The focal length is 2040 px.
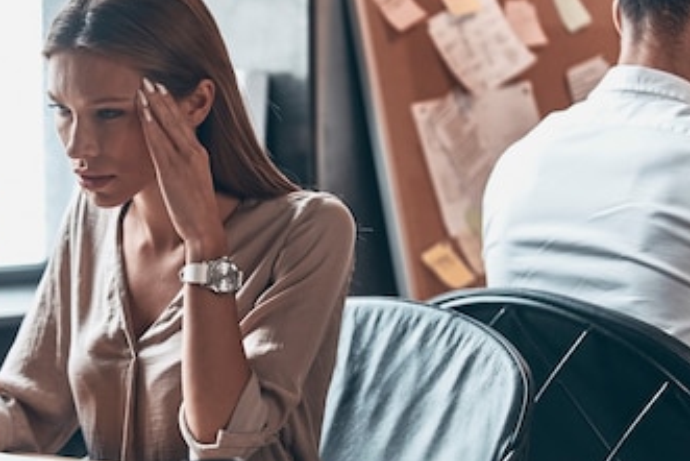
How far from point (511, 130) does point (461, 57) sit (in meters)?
0.20

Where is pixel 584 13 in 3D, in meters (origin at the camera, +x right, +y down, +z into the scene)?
(0.54, -0.49, 4.66)

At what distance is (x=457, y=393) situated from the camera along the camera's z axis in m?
2.56

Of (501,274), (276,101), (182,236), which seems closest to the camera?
(182,236)

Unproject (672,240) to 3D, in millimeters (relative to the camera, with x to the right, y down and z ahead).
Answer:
(471, 15, 2977)

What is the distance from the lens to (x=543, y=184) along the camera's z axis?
123 inches

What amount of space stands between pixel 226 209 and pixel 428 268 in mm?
1714

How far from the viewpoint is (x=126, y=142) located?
2533mm

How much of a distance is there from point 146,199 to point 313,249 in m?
0.27

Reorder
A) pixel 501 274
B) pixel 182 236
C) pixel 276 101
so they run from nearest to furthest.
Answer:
pixel 182 236
pixel 501 274
pixel 276 101

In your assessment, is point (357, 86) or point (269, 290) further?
point (357, 86)

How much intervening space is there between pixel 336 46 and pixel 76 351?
168 centimetres

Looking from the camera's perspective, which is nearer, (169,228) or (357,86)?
(169,228)

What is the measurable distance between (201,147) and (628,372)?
2.17 feet

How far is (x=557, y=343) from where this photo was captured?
279 centimetres

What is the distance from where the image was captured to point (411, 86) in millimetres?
4332

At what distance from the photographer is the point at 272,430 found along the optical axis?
8.00ft

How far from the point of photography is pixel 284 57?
422cm

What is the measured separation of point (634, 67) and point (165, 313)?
91 centimetres

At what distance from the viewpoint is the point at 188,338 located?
95.0 inches

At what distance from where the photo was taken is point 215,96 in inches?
103

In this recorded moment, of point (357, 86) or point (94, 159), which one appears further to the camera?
point (357, 86)

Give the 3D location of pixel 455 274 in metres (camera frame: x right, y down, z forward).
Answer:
(0.23, 0.09, 4.35)
